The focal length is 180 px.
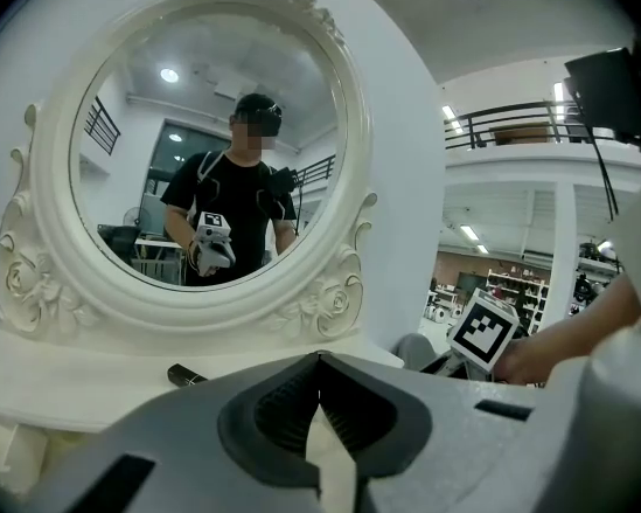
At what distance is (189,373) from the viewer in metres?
0.148

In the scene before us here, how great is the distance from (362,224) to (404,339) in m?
0.507

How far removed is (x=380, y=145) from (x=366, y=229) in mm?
247

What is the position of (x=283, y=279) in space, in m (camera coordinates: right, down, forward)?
(-0.055, 0.034, 0.253)

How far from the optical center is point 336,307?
0.310 metres

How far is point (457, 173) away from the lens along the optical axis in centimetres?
221.7

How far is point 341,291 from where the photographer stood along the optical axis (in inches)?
12.59

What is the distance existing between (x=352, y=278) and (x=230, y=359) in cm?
26.2

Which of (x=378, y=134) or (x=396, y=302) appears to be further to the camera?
(x=396, y=302)

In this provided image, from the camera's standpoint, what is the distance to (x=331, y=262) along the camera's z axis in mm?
310

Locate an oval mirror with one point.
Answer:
(208, 148)

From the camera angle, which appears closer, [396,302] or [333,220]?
[333,220]

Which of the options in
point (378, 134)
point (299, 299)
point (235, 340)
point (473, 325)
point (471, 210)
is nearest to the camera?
point (473, 325)

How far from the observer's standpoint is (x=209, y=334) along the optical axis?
20.7 centimetres

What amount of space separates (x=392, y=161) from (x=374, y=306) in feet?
1.334

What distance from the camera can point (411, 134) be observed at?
19.37 inches

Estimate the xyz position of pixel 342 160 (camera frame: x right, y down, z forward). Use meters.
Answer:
(0.043, -0.185, 0.319)

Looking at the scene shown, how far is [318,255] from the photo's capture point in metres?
0.283
